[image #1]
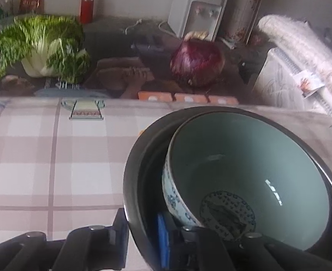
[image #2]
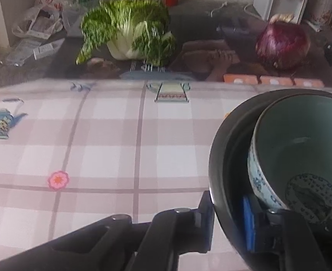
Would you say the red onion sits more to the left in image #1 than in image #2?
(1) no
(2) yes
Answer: 2
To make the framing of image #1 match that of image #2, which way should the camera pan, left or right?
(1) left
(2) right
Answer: 1
